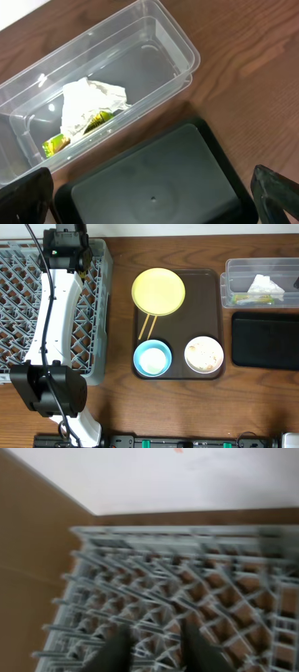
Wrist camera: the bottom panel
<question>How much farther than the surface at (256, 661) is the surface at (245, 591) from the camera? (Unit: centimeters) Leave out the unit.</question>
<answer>4.8</answer>
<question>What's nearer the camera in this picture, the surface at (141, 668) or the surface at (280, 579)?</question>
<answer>surface at (280, 579)</answer>
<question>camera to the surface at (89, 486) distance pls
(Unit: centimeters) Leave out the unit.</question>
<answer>49.9</answer>
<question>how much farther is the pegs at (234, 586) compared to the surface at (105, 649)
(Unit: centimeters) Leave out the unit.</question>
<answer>27.9</answer>
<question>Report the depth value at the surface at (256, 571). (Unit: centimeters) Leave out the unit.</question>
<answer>35.3</answer>
